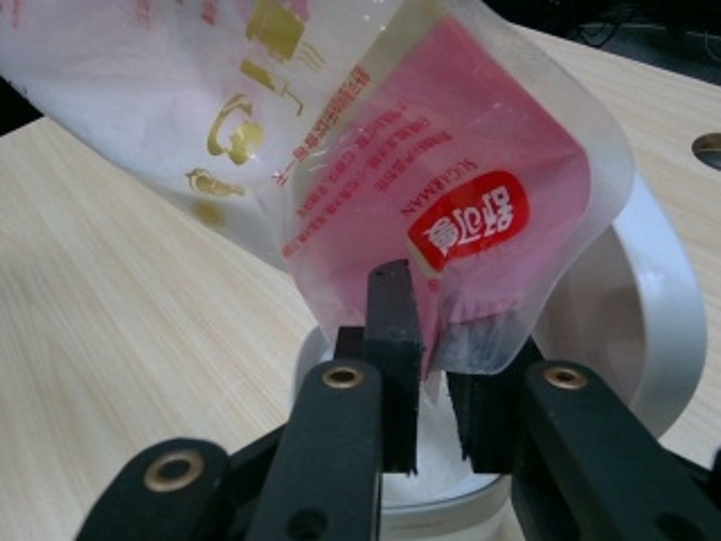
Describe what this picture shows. A black gripper is at a pink and clear plastic bag, held upside down above a white container on a light wood-grain table.
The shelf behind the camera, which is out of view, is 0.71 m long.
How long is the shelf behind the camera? 0.71 m
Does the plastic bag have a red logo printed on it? Yes, there is a red logo with white characters on the bag.
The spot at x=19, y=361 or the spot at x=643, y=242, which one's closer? spot at x=643, y=242
